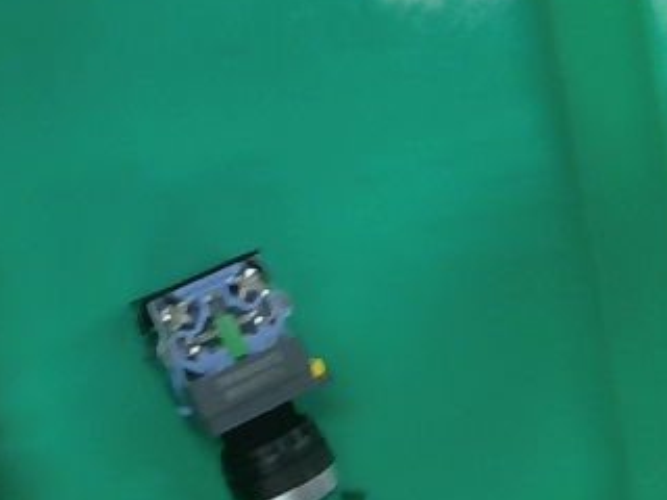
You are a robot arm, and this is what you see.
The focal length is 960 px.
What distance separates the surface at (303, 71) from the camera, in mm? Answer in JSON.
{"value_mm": 279}
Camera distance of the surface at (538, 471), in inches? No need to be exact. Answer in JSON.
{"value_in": 12}
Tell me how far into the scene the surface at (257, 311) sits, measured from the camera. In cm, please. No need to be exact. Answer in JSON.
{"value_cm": 25}
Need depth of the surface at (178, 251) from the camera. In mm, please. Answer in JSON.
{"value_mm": 264}
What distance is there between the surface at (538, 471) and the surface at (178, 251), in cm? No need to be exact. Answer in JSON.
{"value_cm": 13}
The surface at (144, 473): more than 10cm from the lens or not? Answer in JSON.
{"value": true}
